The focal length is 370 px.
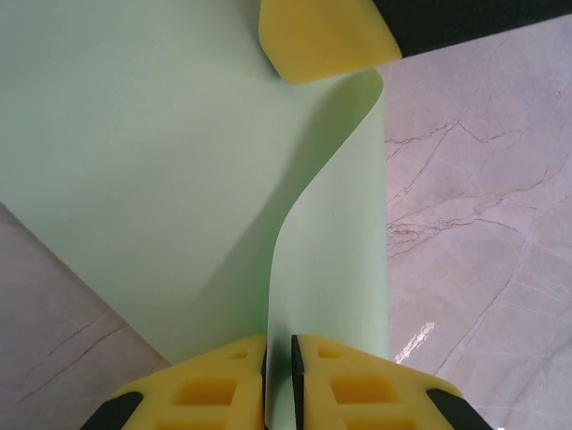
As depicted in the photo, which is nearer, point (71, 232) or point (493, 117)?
point (71, 232)

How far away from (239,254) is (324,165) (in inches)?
1.36

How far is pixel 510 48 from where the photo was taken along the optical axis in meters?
0.15

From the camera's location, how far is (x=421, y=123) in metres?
0.12

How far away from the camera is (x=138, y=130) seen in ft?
0.26

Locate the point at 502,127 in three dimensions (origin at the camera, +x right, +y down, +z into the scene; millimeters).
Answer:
(88, -36, 149)

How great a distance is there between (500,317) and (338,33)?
13.5 cm

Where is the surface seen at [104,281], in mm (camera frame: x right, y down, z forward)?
(-38, 14, 76)

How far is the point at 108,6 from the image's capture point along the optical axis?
7.7 cm

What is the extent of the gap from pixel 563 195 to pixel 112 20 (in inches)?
7.80

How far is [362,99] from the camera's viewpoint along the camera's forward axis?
109 millimetres

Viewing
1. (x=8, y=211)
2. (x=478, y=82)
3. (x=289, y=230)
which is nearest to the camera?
(x=8, y=211)

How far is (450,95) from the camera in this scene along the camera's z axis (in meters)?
0.13

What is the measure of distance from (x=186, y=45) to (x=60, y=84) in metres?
0.03

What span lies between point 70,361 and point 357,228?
0.254 ft

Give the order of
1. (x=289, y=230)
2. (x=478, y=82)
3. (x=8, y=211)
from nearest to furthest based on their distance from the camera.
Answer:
(x=8, y=211) → (x=289, y=230) → (x=478, y=82)

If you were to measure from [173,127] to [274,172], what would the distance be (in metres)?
0.03

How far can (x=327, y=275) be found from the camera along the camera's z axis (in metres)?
0.10

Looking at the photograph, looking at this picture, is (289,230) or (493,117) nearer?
(289,230)

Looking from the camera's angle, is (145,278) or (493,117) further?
(493,117)

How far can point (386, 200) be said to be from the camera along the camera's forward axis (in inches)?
4.60

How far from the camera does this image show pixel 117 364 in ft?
0.25

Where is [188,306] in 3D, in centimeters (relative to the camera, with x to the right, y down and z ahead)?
(-2.3, 2.1, 8.4)
